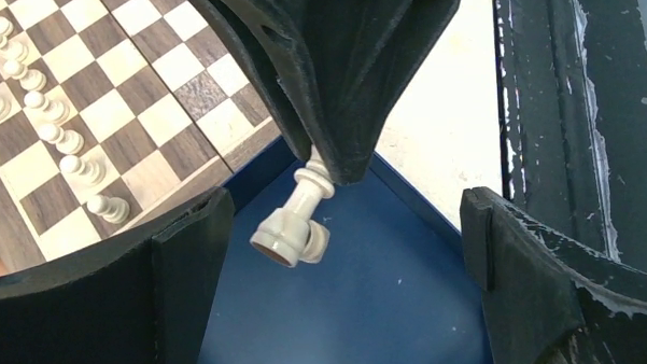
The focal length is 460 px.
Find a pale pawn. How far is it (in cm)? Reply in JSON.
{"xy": [111, 208], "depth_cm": 28.2}
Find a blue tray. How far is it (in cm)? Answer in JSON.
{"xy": [374, 311], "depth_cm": 29.1}
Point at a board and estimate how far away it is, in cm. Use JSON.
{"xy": [173, 125], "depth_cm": 31.7}
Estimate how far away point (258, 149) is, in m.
0.309
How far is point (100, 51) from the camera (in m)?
0.342
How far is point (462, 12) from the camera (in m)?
0.378
